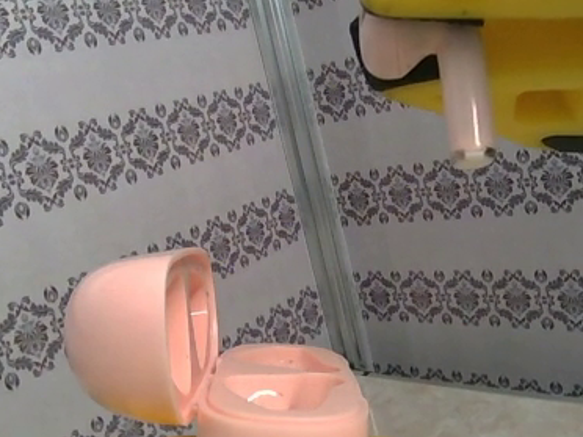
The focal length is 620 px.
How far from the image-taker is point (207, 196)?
2.271ft

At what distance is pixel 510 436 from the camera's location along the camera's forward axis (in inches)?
22.27

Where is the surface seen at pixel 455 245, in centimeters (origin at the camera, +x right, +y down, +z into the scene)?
(18.9, 3.1, 71.8)

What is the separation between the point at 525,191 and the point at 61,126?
1.528 ft

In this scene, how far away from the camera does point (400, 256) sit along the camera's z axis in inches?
30.31

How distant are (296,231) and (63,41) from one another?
0.365 m

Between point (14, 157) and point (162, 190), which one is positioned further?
point (162, 190)

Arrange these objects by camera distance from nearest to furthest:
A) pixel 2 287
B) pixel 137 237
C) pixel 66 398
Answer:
pixel 2 287 < pixel 66 398 < pixel 137 237

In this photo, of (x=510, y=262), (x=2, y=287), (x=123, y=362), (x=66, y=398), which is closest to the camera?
(x=123, y=362)

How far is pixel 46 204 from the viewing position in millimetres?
548

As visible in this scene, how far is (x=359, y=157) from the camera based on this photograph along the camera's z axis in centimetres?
76.4

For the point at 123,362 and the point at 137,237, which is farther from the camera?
the point at 137,237

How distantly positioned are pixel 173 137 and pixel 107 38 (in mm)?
118

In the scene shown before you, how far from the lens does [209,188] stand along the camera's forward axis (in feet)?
2.280

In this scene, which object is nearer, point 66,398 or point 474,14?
point 474,14

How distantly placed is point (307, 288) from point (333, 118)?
222 millimetres

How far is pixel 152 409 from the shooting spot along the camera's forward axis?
77 mm

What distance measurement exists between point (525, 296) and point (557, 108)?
0.626 meters

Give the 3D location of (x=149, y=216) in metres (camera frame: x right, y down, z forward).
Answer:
(-0.146, -0.001, 0.631)

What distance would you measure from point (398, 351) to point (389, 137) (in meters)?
0.285

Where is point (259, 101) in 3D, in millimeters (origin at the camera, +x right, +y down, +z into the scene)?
(-40, -143, 766)

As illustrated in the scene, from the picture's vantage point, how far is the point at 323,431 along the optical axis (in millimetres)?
64

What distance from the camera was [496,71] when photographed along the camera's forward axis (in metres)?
0.093
